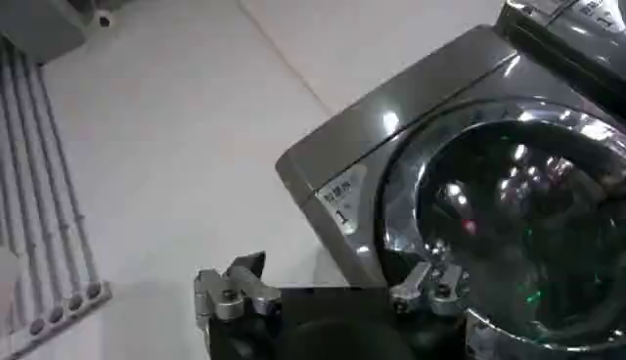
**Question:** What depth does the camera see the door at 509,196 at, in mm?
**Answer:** 681 mm

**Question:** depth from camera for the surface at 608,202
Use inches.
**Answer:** 24.5 in

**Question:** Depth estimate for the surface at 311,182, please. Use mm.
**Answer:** 698 mm

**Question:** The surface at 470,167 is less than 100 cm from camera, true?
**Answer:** Yes

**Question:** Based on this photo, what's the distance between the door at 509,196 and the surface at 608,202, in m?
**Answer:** 0.168 m

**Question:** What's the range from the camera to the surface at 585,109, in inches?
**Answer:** 28.6 in

